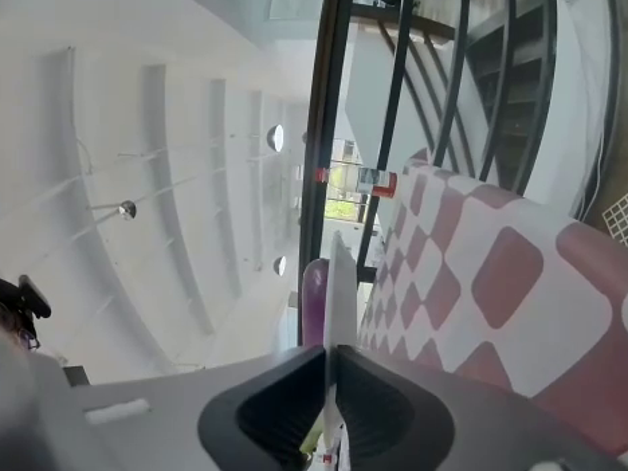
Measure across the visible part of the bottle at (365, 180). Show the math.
Actual span ≈ 19.9 cm
Endpoints: (316, 172), (396, 185)
Span in pixels = sqrt((396 - 316)^2 + (185 - 172)^2) = 81 px
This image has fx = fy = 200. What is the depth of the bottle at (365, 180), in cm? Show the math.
Depth = focal length * actual span / span in pixels = 200 * 19.9 / 81 = 49.1 cm
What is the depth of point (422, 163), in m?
0.452
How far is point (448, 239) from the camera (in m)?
0.272
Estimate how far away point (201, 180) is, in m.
3.514
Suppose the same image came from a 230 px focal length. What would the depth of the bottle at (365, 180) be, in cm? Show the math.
Depth = focal length * actual span / span in pixels = 230 * 19.9 / 81 = 56.5 cm
